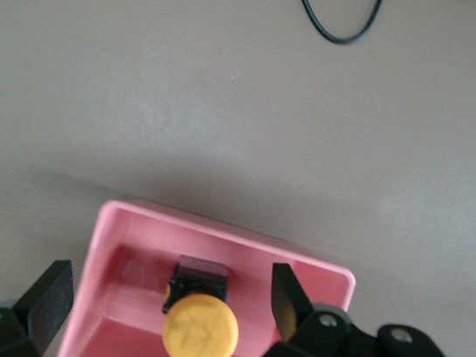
> What is the two-direction offset between the gripper axis and the yellow button at <200, 324> in centimeters? Leave out the unit. Count right and down as positive.
(+1.2, +3.1)
> What's the remaining forward stroke to the pink bin at <141, 236> in centimeters? Leave out the unit.
8.5
> Estimate depth: the yellow button at <200, 324>. Use centimeters. Leave out the unit.
17.1
> Is the pink bin at <141, 236> located at the right of the gripper, in this picture? Reply YES or NO.
NO
